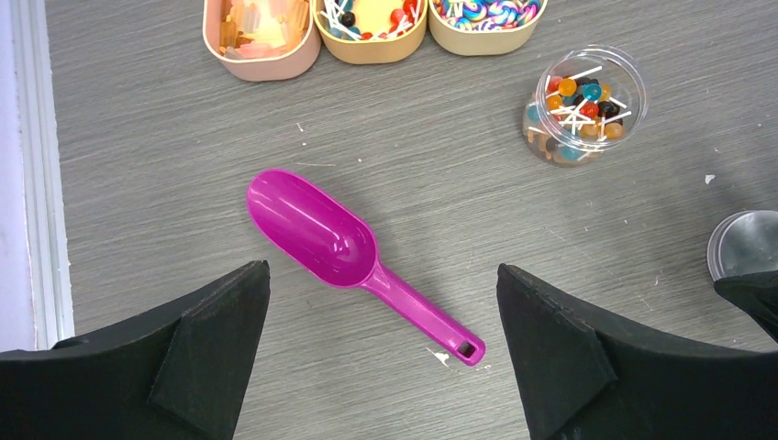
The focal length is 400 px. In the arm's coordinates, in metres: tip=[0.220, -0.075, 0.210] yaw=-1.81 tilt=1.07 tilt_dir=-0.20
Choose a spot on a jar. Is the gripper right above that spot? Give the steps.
Jar: pixel (590, 96)
Going straight down, the gripper lands at: (399, 287)
Error right in the image ≈ 0.159 m
Error up in the image ≈ 0.155 m
Image right, in the arm's axes = (cos(yaw), sin(yaw)) = (cos(-1.81), sin(-1.81)) = (-0.237, -0.972)
Image up, in the arm's axes = (-sin(yaw), cos(yaw)) = (0.972, -0.237)
Move = error right * image right + error up * image up = 0.159 * (-0.237, -0.972) + 0.155 * (0.972, -0.237) = (0.113, -0.191) m
Goal = tip + move = (0.220, -0.075) + (0.113, -0.191) = (0.333, -0.266) m
Distance to move = sqrt(0.113^2 + (-0.191)^2) = 0.222 m
Lined up (within 0.02 m)? 0.222 >= 0.02, so no
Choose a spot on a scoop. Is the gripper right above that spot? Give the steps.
Scoop: pixel (306, 224)
Going straight down, the gripper lands at: (399, 287)
Error right in the image ≈ -0.075 m
Error up in the image ≈ 0.052 m
Image right, in the arm's axes = (cos(yaw), sin(yaw)) = (cos(-1.81), sin(-1.81)) = (-0.237, -0.972)
Image up, in the arm's axes = (-sin(yaw), cos(yaw)) = (0.972, -0.237)
Move = error right * image right + error up * image up = -0.075 * (-0.237, -0.972) + 0.052 * (0.972, -0.237) = (0.068, 0.061) m
Goal = tip + move = (0.220, -0.075) + (0.068, 0.061) = (0.288, -0.014) m
Distance to move = sqrt(0.068^2 + 0.061^2) = 0.091 m
Lined up (within 0.02 m)? 0.091 >= 0.02, so no
